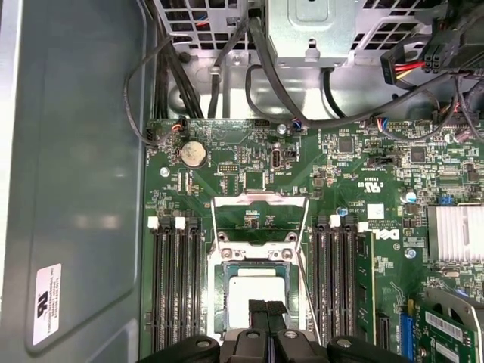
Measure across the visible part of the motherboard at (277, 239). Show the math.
Physical size: about 25.4 cm
Edges: (143, 238), (475, 242)
Size in the image = sqrt((475 - 143)^2 + (242 - 238)^2) = 332 px
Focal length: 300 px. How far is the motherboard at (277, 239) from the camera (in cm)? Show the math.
Distance = focal length * physical size / size in the image = 300 * 25.4 / 332 = 23.0 cm
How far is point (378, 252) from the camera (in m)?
0.235
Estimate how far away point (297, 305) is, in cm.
23.0
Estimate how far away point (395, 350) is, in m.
0.227
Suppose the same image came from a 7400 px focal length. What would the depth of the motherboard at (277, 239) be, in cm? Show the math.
Distance = focal length * physical size / size in the image = 7400 * 25.4 / 332 = 566.1 cm
